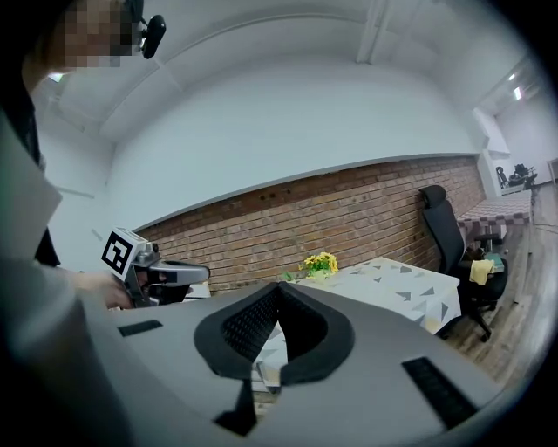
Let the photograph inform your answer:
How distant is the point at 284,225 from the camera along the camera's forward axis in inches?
35.56

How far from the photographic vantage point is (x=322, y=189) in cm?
89.7

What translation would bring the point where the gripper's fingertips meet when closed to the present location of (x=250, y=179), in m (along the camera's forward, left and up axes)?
(0.695, 0.178, 0.315)

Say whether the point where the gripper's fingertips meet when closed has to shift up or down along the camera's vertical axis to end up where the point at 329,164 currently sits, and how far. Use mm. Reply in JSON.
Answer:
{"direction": "up", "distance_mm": 407}

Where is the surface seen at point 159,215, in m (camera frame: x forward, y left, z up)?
(0.864, 0.988, 0.046)

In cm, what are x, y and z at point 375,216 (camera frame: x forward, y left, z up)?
(84.3, -69.8, 2.8)

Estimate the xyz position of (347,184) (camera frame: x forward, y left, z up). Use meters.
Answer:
(0.881, -0.491, 0.263)

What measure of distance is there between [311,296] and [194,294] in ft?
3.823

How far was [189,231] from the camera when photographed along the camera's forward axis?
3.201 feet

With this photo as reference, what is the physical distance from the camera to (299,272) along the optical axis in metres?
0.867

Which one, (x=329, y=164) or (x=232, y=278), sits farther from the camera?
(x=232, y=278)

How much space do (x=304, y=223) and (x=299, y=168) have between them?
14.51 inches

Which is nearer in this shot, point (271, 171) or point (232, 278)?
point (271, 171)

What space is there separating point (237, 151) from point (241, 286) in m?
0.968

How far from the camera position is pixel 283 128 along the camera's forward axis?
2.645 ft

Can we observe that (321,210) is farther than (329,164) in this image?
Yes

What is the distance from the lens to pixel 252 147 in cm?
81.5

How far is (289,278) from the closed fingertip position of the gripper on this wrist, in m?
0.736

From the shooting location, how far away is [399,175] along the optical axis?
840 millimetres

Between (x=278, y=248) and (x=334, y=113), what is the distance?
1088mm

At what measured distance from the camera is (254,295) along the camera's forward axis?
84 millimetres

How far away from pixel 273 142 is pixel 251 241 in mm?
695

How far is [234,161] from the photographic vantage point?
2.689 feet

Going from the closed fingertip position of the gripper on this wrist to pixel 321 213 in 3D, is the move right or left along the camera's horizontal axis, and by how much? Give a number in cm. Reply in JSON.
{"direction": "right", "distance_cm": 29.2}

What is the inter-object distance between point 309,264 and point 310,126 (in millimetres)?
927
